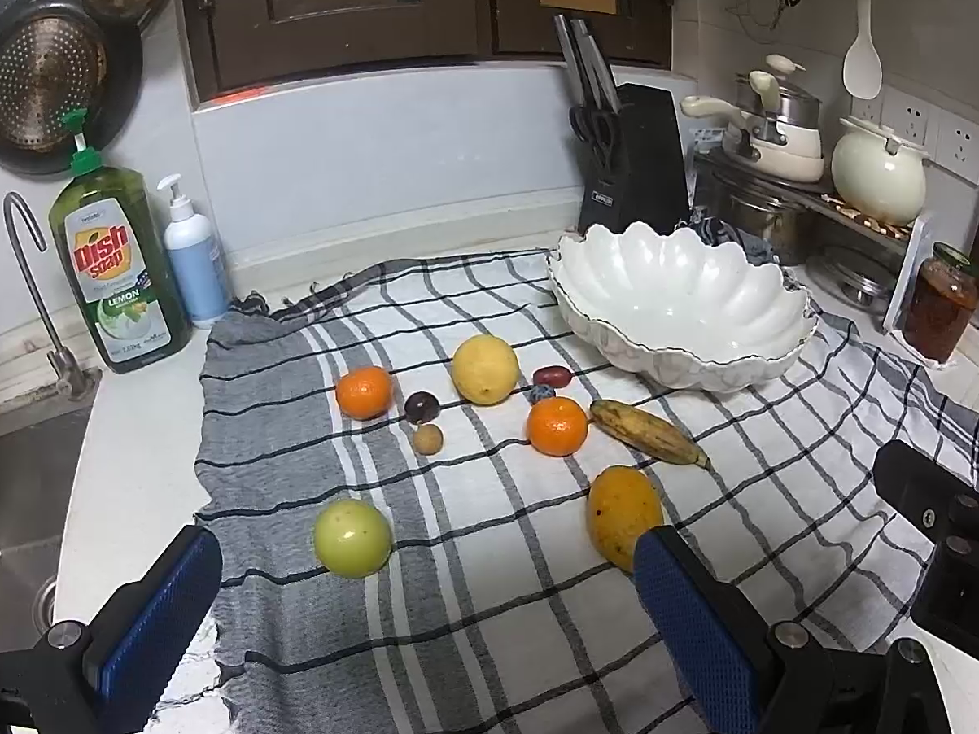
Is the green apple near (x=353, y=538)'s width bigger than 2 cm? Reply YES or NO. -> YES.
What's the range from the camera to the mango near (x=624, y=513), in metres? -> 0.283 m.
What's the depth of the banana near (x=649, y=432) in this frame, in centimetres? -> 34.9 cm.
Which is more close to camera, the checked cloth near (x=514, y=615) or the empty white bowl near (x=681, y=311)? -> The checked cloth.
